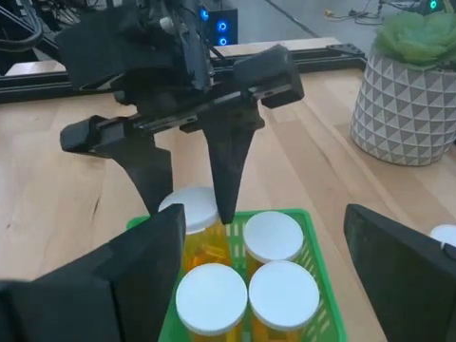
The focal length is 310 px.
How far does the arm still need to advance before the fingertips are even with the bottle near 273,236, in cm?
10cm
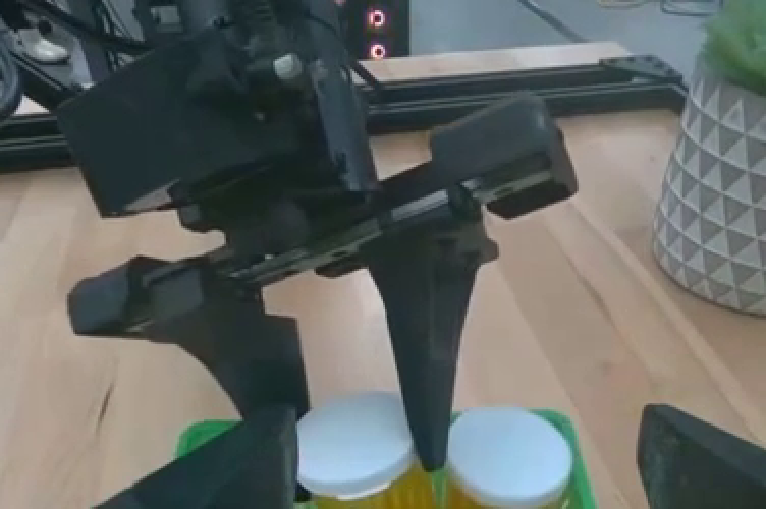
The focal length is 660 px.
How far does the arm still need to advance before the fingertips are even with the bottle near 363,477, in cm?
10cm
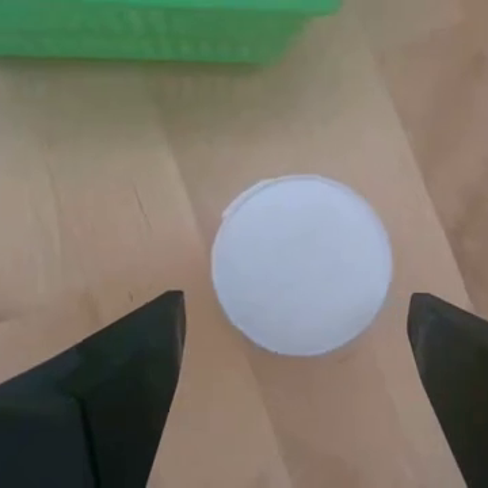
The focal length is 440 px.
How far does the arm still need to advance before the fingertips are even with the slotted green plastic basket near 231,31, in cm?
6cm
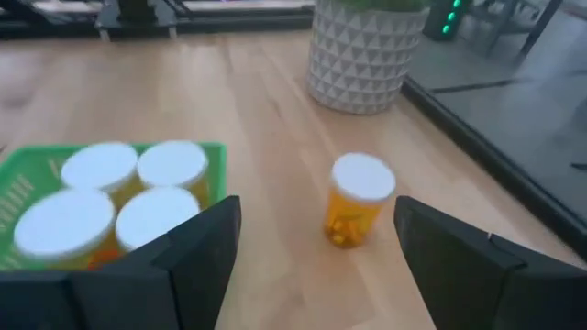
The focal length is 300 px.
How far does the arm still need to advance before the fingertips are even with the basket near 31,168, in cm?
11cm
